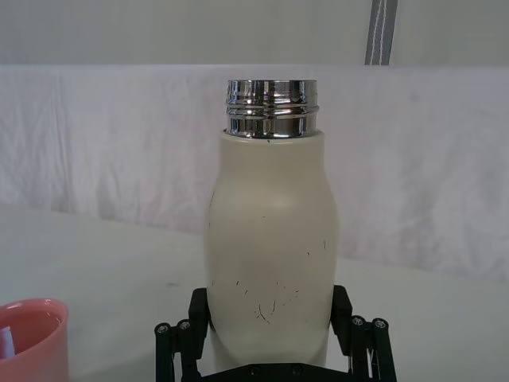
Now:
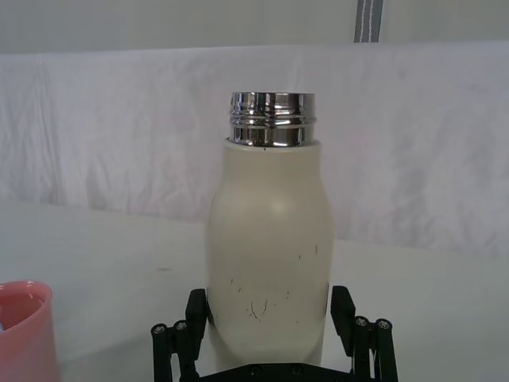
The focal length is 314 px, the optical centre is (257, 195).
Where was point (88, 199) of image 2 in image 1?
[98, 208]
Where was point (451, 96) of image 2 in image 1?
[460, 120]
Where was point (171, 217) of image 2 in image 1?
[179, 229]
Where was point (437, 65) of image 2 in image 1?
[447, 90]
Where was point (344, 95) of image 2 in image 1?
[354, 116]
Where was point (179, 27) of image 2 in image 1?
[192, 41]
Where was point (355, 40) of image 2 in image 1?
[366, 62]
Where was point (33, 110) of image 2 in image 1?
[49, 119]
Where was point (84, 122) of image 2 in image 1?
[97, 133]
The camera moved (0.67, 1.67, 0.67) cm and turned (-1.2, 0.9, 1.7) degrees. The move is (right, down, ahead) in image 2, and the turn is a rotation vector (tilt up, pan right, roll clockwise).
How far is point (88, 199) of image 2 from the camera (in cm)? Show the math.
Match in image 1: (98, 208)
Lens distortion: small
With the camera's turn undone = (98, 208) rotated by (1.2, -0.9, -1.7) degrees = (92, 206)
Parallax in y = 206 − 199 = 7 px, too small to triangulate
Depth ≈ 70.6 cm
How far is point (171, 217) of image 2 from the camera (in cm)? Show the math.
Match in image 1: (179, 229)
Lens distortion: small
With the camera's turn undone = (179, 229) rotated by (1.2, -0.9, -1.7) degrees = (175, 225)
Parallax in y = 225 − 217 = 8 px, too small to triangulate
Depth ≈ 66.5 cm
